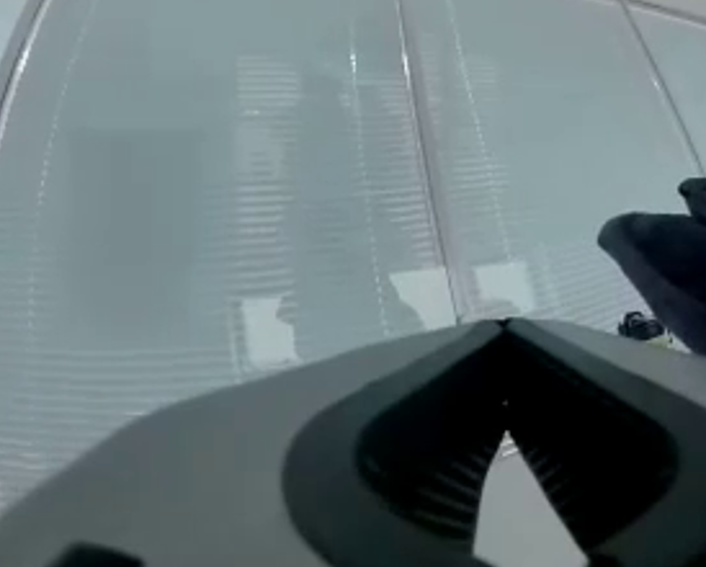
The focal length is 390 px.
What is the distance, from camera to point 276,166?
36.20 inches

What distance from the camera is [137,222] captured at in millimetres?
878

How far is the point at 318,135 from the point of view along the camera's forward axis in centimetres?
93.7

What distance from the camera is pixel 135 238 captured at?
0.876 m

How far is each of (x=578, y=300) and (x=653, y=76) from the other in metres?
1.073

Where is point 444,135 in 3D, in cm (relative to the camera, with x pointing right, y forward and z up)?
(23.2, 97.0, 38.9)

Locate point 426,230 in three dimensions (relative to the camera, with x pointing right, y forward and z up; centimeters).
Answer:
(17.2, 93.5, 12.2)

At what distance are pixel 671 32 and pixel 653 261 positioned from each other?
2029mm

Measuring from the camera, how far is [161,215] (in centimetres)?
88.6

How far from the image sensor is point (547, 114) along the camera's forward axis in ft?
3.326

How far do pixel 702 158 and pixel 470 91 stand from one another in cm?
104.8

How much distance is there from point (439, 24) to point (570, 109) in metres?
0.530

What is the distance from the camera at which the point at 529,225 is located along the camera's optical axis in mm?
958

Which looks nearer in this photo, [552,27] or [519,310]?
[519,310]

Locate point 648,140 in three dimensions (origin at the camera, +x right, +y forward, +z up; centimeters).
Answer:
(103.4, 104.4, 45.1)

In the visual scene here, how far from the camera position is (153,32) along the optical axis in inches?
36.30

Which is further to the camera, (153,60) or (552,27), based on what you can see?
(552,27)

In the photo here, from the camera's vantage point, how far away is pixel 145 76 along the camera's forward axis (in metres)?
0.909

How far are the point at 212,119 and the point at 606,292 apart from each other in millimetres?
1127

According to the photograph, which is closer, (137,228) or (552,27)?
(137,228)

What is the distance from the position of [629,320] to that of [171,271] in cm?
96.5
